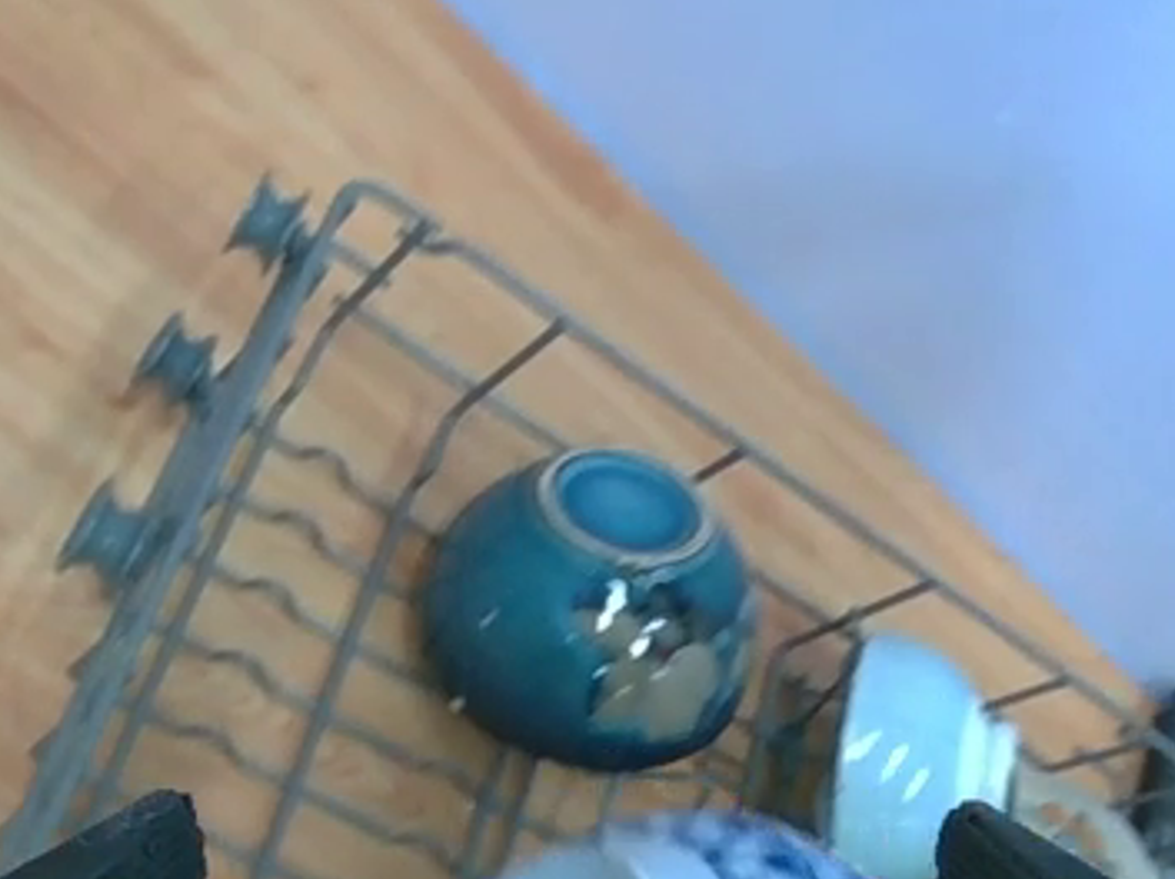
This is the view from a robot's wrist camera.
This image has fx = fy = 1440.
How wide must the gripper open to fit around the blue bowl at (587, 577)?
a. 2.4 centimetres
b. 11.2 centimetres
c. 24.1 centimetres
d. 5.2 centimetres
b. 11.2 centimetres

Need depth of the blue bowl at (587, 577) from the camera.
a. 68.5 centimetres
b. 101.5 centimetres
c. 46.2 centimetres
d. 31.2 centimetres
c. 46.2 centimetres

